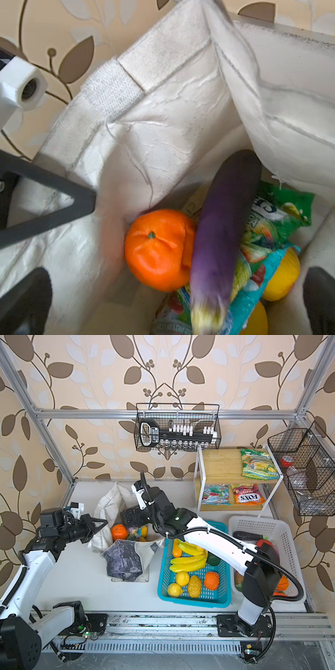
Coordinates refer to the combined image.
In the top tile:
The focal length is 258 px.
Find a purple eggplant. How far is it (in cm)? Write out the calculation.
Pixel: (223, 230)
Edge pixels: (192, 253), (236, 264)
Size in the image = sqrt((236 - 192)**2 + (264 - 253)**2) = 45 px
Real size ~ 3.3 cm
Depth = focal length * real size / size in the image = 258 * 3.3 / 45 = 18.9 cm
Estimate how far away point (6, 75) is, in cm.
19.9
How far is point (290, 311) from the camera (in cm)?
27.0
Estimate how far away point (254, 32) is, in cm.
55.0
